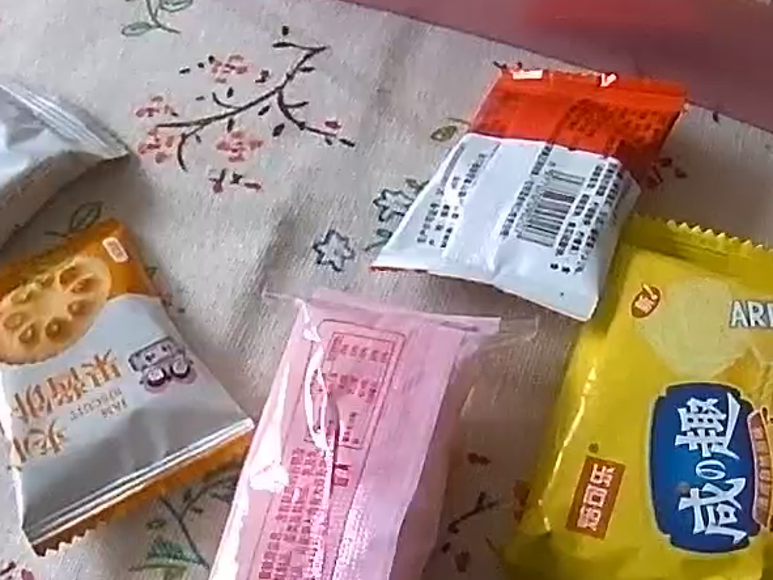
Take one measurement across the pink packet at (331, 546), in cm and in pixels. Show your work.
Physical size ~ 3.0 cm
Edge pixels: (227, 526), (424, 565)
Size in pixels = sqrt((424 - 227)**2 + (565 - 526)**2) = 201 px
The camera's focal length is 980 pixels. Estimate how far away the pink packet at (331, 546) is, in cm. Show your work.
Distance from the camera = focal length * physical size / size in pixels = 980 * 3.0 / 201 = 14.6 cm
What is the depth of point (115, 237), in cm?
22.0
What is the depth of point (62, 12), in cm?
26.3
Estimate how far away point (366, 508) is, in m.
0.14
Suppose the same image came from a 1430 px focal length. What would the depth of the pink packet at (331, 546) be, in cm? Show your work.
Distance from the camera = focal length * physical size / size in pixels = 1430 * 3.0 / 201 = 21.3 cm
